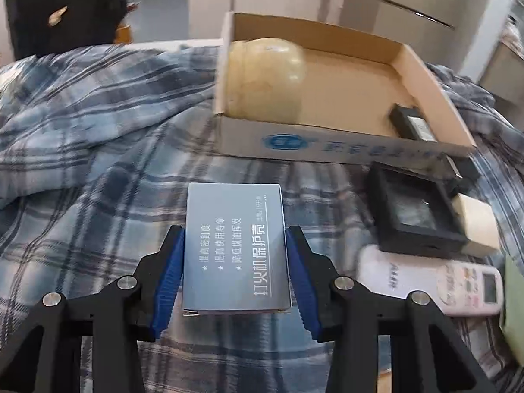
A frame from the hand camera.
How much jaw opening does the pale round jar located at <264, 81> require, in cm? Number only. 4.8
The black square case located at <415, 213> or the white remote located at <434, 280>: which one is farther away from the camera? black square case
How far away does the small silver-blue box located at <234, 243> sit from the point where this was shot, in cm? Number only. 11.1
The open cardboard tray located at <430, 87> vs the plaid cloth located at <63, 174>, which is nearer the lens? plaid cloth
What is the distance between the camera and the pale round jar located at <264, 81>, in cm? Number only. 15.4
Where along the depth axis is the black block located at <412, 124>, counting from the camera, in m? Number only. 0.208
